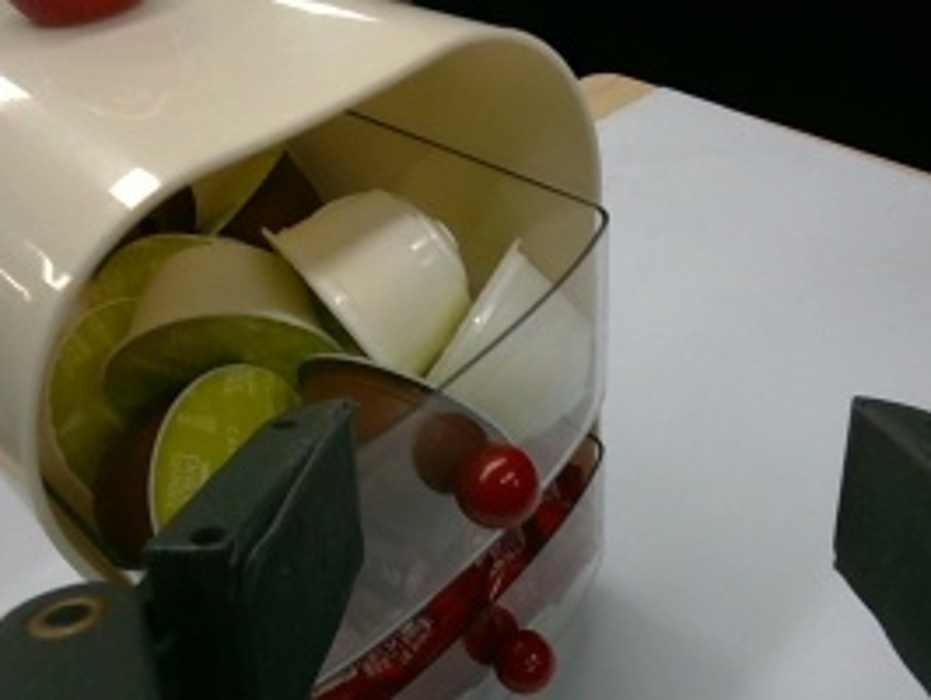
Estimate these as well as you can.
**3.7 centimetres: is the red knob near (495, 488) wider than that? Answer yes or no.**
no

